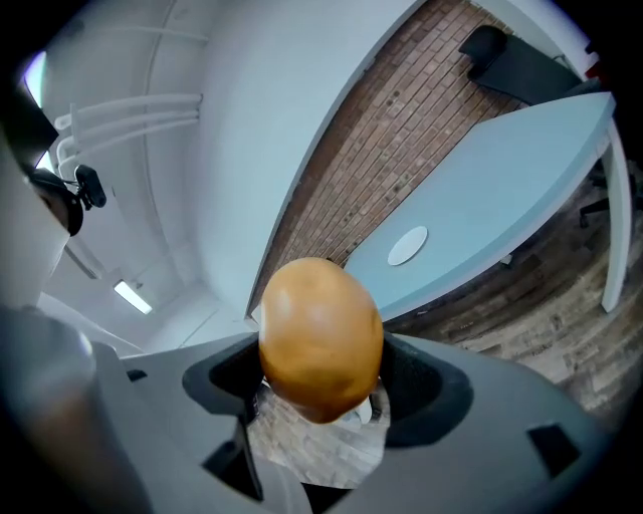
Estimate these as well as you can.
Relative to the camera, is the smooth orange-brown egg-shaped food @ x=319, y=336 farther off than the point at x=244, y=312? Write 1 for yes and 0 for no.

0

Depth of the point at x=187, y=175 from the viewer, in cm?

139 cm

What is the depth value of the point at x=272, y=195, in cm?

110 cm

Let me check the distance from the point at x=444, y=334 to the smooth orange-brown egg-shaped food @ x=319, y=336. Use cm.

114 cm

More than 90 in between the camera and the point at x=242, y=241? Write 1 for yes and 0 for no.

0

